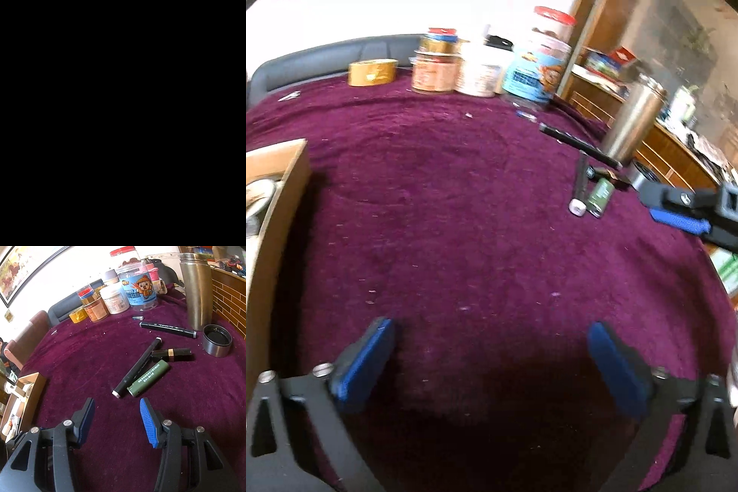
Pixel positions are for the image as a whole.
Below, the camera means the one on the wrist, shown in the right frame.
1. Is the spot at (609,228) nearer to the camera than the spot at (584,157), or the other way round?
the spot at (609,228)
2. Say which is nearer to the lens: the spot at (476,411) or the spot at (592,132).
the spot at (476,411)
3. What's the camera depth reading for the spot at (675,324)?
167 millimeters
